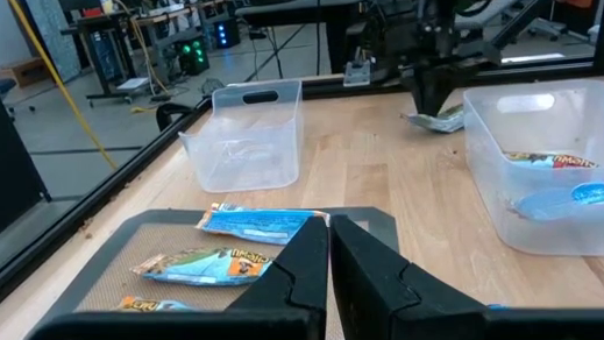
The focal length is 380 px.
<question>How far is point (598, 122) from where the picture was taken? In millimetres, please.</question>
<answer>418 mm</answer>
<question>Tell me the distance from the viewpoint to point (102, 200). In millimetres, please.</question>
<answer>481 mm</answer>
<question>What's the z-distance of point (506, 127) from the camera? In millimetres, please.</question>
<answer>462 mm</answer>
